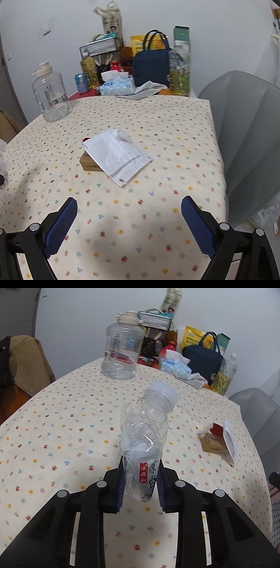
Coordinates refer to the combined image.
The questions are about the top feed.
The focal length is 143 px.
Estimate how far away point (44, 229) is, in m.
0.066
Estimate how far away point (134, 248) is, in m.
0.154
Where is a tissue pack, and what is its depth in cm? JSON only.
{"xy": [117, 86], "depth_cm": 52.4}
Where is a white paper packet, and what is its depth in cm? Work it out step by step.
Pixel: (116, 156)
Opposite edges: (99, 133), (136, 173)
Size in pixels = √((136 - 99)² + (173 - 133)²) = 54 px
True size ≈ 9.1 cm
Depth = focal length · true size / size in pixels = 143 · 9.1 / 54 = 24.1 cm
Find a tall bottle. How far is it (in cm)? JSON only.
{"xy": [180, 68], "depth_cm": 43.2}
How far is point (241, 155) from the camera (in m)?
0.409
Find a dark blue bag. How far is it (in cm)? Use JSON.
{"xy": [150, 64], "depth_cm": 52.1}
